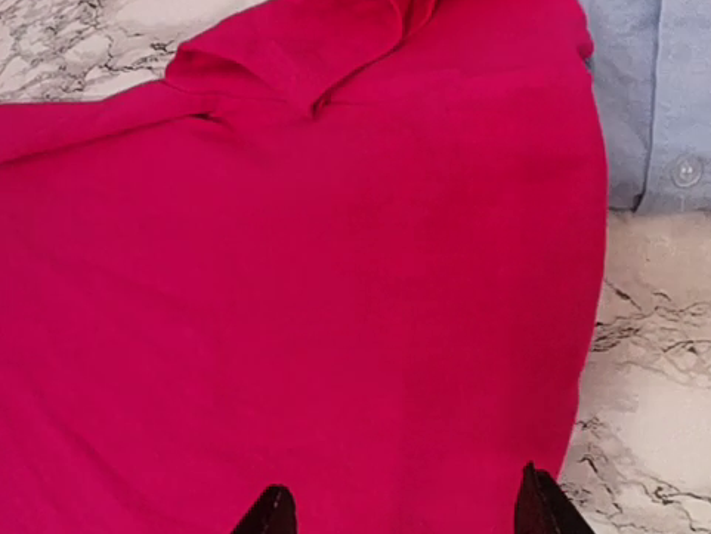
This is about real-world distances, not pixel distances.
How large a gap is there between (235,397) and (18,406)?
0.483ft

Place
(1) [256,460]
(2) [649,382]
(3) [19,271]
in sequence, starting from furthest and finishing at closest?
1. (3) [19,271]
2. (1) [256,460]
3. (2) [649,382]

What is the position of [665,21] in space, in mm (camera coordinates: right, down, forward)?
(112, -89, 146)

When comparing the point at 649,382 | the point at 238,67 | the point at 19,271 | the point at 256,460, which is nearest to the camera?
the point at 649,382

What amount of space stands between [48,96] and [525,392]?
33.2 centimetres

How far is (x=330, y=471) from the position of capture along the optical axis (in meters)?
0.18

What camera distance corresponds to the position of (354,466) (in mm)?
181

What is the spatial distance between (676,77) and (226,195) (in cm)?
18.4

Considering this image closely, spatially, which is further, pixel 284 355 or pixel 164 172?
pixel 164 172

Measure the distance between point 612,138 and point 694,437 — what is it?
117mm

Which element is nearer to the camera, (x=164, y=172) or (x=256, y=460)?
(x=256, y=460)

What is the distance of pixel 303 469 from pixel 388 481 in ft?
0.11

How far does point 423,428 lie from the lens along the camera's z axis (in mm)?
177

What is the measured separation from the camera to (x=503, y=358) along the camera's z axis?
0.577 ft

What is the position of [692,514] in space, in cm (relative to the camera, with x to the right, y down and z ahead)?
(12.7, 9.7, 15.0)

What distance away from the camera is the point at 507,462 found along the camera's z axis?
6.54 inches

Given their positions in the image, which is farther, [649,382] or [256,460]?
[256,460]

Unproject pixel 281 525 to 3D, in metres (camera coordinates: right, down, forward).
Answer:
(-0.014, 0.046, 0.083)

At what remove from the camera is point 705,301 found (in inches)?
6.47

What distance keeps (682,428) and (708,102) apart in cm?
12.0

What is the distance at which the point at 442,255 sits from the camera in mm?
188

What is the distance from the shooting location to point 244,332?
20.2cm

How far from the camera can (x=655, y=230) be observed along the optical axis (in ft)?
0.57
